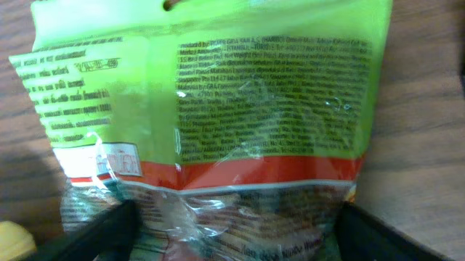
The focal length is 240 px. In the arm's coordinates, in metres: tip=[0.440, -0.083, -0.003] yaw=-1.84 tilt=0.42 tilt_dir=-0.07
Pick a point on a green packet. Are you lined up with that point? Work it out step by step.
Green packet: at (204, 98)
Going straight down, the gripper lands at: (232, 214)
Offset right in the image: about -0.008 m
Offset up in the image: about 0.044 m
Image right, in the arm's axes = (cos(yaw), sin(yaw)) = (cos(-1.84), sin(-1.84)) = (-0.266, -0.964)
Image up, in the arm's axes = (-sin(yaw), cos(yaw)) = (0.964, -0.266)
Move = offset right * image right + offset up * image up = -0.008 * (-0.266, -0.964) + 0.044 * (0.964, -0.266) = (0.045, -0.004) m
New position = tip + move = (0.440, -0.083) + (0.045, -0.004) = (0.485, -0.087) m
Length of the move = sqrt(0.045^2 + (-0.004)^2) = 0.045 m
Lined up (within 0.02 m)? 0.045 >= 0.02, so no
